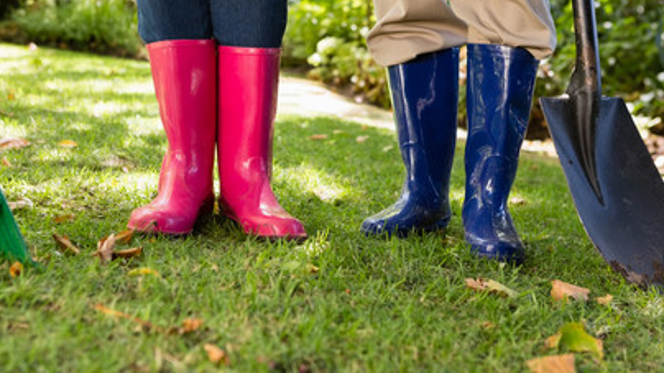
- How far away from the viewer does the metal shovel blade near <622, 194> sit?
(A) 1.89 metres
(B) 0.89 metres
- A
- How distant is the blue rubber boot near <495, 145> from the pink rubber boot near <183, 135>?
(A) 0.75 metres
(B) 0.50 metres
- B
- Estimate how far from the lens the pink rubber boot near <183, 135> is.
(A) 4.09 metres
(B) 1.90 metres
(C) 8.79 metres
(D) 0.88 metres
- B
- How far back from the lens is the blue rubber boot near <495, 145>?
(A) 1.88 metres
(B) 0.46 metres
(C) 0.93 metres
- A
